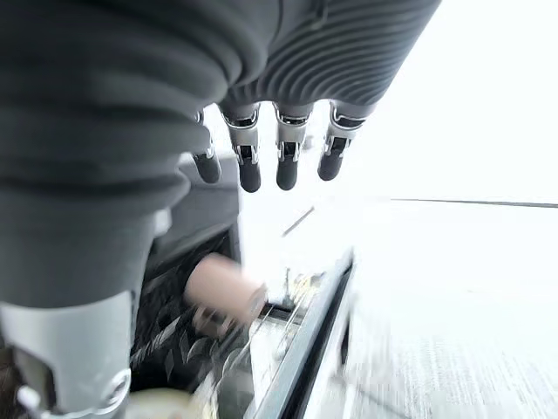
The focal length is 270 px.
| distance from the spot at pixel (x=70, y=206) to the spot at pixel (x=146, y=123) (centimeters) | 2.0 |
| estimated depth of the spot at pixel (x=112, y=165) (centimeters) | 5.1 |
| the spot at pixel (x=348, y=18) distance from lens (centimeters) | 6.1 |
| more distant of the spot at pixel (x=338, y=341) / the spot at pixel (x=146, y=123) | spot at pixel (x=338, y=341) |
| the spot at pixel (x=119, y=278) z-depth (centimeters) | 6.7 |
